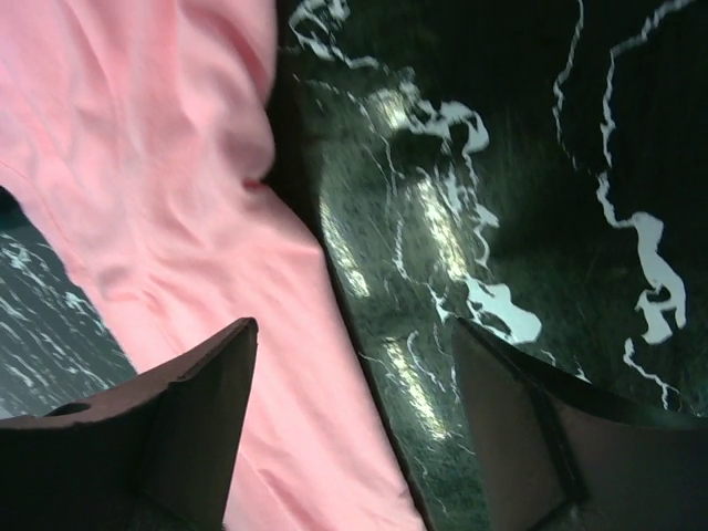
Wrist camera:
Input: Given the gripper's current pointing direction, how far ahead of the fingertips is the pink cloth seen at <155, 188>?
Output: Around 2.4 in
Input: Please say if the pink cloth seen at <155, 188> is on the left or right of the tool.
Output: Left
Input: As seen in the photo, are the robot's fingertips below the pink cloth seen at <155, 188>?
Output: Yes
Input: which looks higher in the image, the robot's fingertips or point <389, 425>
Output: The robot's fingertips
